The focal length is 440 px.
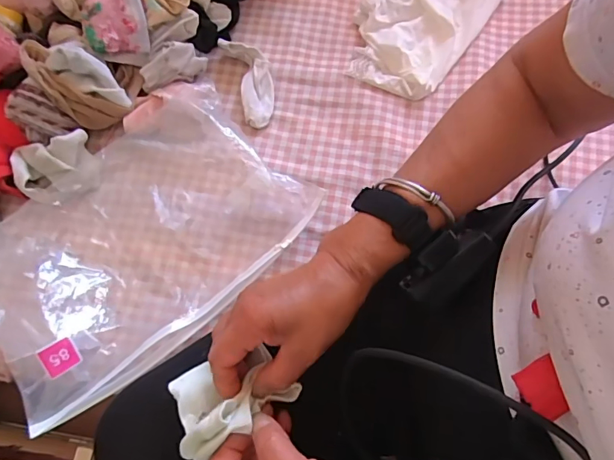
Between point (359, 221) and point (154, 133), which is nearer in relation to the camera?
point (359, 221)

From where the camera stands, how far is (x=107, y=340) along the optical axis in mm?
479

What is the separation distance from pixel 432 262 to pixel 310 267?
0.285 feet

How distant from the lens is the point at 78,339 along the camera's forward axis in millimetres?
458

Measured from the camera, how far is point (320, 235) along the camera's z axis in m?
0.525

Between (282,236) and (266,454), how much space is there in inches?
10.94

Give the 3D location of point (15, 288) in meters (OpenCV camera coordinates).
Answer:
(-0.317, 0.064, 0.475)

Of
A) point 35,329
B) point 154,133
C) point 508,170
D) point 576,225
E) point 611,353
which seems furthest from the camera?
point 154,133

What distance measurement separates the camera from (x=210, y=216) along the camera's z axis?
0.523m

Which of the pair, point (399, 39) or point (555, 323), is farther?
point (399, 39)

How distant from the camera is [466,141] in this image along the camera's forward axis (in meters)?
0.311

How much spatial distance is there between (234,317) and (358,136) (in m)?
0.337

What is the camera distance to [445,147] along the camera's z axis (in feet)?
1.038

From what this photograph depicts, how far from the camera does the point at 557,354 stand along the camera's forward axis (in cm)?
21.6

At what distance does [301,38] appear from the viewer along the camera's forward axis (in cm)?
60.6

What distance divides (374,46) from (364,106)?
82 mm

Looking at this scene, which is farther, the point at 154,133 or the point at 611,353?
the point at 154,133

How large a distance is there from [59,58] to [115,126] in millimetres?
97

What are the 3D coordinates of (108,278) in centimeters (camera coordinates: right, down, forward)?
(-22.2, 5.4, 48.8)

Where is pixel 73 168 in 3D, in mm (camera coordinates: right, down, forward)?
(-267, -71, 501)

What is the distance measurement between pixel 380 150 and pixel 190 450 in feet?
1.290

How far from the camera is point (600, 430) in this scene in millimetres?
186

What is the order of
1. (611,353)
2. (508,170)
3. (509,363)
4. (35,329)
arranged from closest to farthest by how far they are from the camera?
(611,353), (509,363), (508,170), (35,329)
